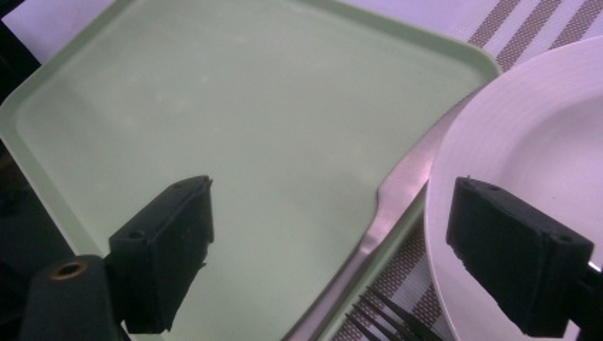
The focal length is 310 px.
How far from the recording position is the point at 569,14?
0.201 meters

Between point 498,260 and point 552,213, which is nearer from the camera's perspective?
point 498,260

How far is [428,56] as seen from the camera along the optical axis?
21.3 centimetres

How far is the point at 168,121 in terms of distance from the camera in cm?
25.2

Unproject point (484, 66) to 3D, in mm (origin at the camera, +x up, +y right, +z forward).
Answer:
(66, 116, 194)

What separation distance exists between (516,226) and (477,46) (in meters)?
0.169

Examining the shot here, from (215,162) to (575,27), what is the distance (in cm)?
25.3

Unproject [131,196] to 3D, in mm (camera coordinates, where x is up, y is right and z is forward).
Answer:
(-20, -127, 231)

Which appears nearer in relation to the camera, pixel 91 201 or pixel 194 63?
pixel 91 201

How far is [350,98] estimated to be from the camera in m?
0.215

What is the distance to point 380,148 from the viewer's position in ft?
0.638

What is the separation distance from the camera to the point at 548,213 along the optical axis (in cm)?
14.7

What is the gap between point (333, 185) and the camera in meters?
0.193

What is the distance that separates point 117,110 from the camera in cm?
27.2

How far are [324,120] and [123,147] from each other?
0.169 m

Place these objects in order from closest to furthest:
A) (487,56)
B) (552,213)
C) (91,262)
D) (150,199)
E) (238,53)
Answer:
1. (91,262)
2. (552,213)
3. (487,56)
4. (150,199)
5. (238,53)

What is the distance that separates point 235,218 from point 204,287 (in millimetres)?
46
